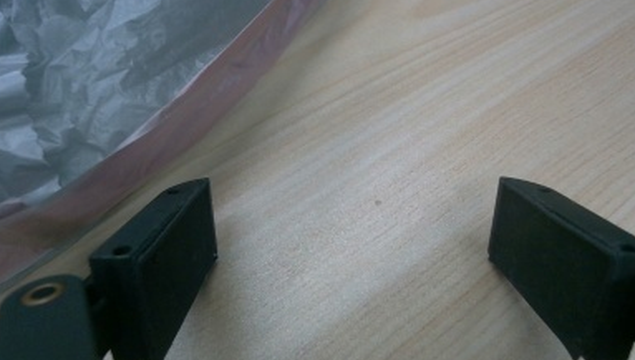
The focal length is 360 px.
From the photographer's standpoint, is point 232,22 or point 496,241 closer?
point 496,241

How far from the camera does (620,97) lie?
0.444ft

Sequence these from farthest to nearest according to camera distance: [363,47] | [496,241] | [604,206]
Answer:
1. [363,47]
2. [604,206]
3. [496,241]

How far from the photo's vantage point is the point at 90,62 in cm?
14.3

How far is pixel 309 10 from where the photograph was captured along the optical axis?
0.517 feet

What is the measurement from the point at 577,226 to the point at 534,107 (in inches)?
3.28

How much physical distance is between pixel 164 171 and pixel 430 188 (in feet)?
0.290

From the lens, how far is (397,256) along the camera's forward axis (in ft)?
0.352

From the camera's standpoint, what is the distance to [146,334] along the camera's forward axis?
6.4 cm

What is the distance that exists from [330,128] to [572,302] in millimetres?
86

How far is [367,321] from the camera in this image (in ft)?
0.325

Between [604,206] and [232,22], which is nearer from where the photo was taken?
[604,206]

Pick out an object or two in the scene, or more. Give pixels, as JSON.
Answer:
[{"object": "bag", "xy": [82, 80]}]

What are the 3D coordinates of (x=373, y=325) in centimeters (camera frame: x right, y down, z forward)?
(1.5, 4.0, 9.8)

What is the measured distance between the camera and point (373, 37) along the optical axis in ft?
0.494

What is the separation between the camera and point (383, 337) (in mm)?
97

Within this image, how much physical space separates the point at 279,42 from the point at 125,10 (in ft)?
0.229

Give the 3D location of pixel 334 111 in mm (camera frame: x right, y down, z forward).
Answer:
(6, -25, 132)
